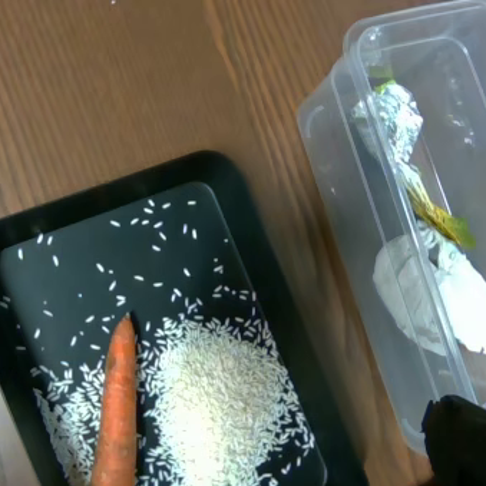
In this picture, the white tissue at column 485, row 330 is left of the gripper or right?
Right
how far to strafe and how far to raise or lower to aim at the carrot at column 112, row 480
(in inches)
2.2 inches to the left / 6.8 inches down
am I lined up on the black tray at column 198, row 178 to within 0.53 inches
No
How far forward of the tool tip is the white tissue at column 485, row 330, along the tool axis (inches)?
8.5 inches
Along the gripper's pointing direction, would the carrot at column 112, row 480 lie beyond a 9 inches advance?
No
